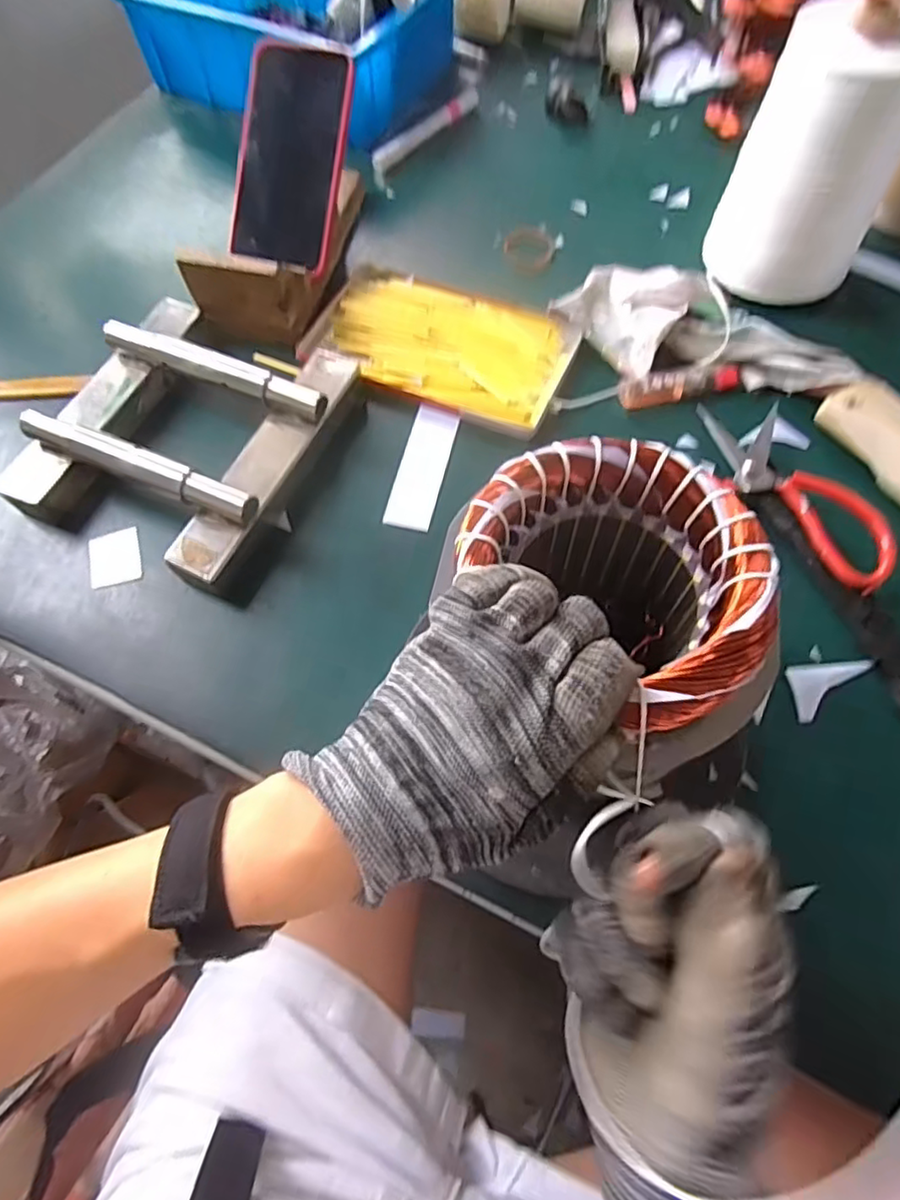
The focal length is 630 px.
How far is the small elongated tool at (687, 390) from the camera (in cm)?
47.3
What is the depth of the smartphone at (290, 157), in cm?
50.4
